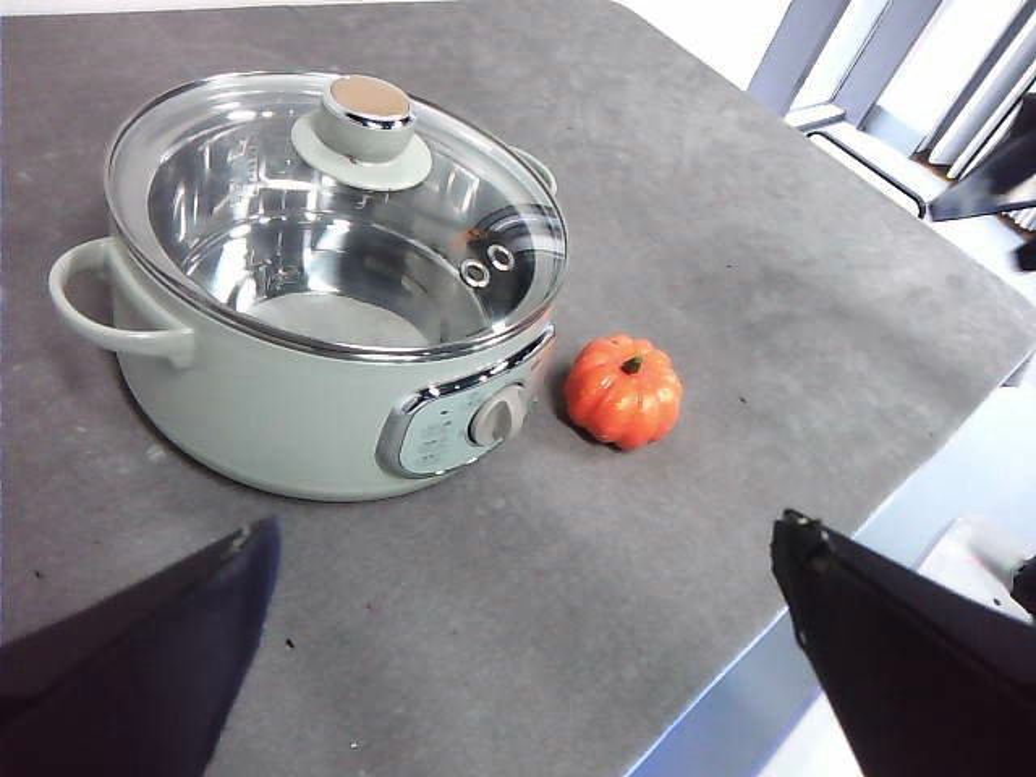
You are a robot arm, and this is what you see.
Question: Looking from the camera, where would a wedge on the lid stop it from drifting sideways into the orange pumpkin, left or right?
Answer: Right

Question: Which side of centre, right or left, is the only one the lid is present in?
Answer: Left

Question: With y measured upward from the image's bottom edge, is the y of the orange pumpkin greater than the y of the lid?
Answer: No

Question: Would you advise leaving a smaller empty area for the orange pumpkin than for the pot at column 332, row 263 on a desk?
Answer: Yes

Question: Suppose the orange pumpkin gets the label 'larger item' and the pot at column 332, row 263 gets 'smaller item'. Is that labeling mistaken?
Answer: Yes

